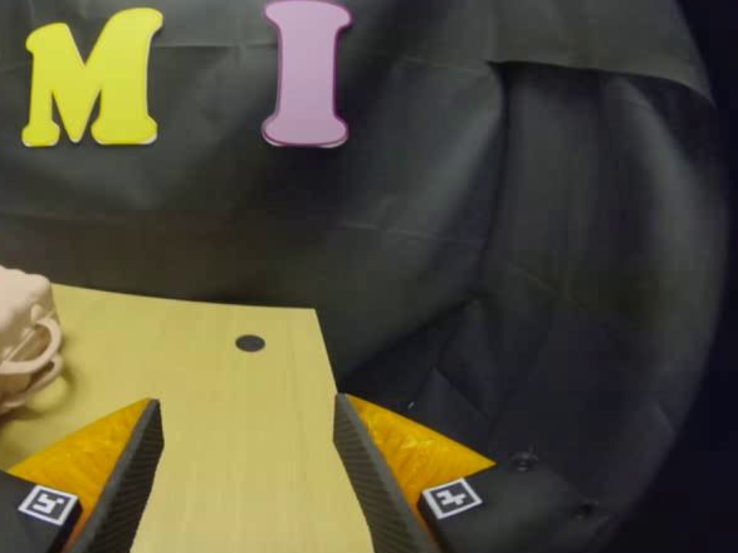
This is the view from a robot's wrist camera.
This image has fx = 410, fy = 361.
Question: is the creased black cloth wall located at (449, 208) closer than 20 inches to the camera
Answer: no

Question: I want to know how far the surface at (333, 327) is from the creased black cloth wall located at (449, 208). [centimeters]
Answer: It's about 38.2 centimeters.

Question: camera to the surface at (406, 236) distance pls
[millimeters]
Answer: Its depth is about 822 millimeters.

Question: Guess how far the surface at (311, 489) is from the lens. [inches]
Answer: 16.8 inches, roughly.

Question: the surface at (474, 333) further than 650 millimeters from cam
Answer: yes

